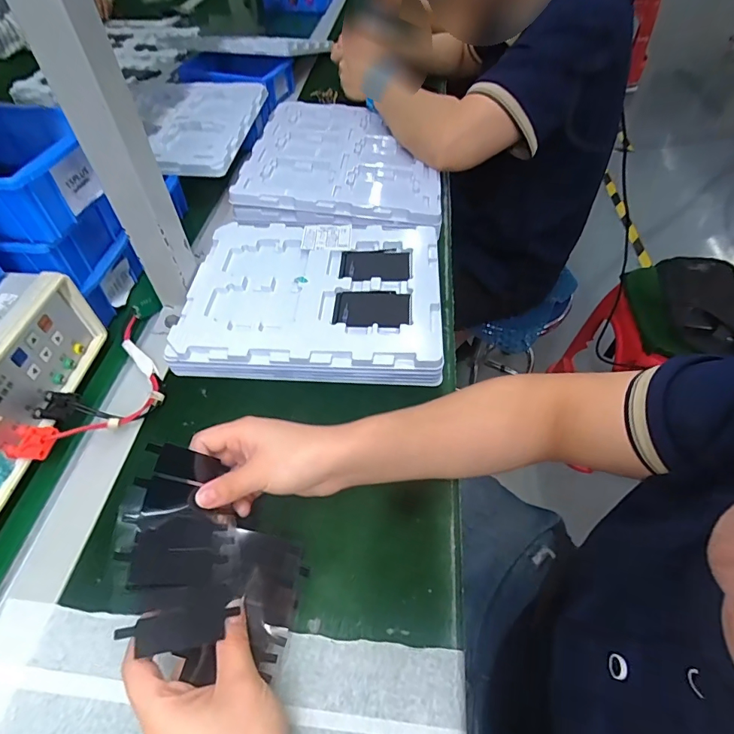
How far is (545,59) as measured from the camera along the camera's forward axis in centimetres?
56.4

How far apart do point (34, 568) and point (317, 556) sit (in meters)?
0.221

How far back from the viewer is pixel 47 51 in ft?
1.021

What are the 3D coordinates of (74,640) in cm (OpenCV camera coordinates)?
(-20.9, 19.5, 31.3)

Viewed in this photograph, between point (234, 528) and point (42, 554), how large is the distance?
0.170 m

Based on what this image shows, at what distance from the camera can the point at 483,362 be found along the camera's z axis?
126.0cm

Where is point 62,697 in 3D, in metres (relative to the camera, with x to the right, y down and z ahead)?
(-0.204, 0.221, 0.293)

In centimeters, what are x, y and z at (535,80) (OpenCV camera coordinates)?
(21.9, -37.2, 56.9)

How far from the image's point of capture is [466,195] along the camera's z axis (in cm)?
71.9

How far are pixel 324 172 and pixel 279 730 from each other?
608 mm

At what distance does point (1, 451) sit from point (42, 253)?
178 millimetres

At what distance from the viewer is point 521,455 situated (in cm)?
36.9

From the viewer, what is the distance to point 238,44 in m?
0.810

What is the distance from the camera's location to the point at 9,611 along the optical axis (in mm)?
321

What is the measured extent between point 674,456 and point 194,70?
95.3 centimetres

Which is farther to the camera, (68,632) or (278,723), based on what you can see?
(68,632)

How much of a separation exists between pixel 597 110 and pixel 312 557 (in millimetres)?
703

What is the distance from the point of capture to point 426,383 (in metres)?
0.444

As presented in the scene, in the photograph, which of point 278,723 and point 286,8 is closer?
point 278,723

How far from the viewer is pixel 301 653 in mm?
307

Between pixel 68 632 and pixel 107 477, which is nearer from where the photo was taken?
pixel 68 632

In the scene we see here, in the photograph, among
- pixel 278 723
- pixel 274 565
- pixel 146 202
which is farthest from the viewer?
pixel 146 202

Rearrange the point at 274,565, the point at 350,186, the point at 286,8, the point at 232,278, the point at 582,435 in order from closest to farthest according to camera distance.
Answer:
the point at 274,565, the point at 582,435, the point at 232,278, the point at 350,186, the point at 286,8
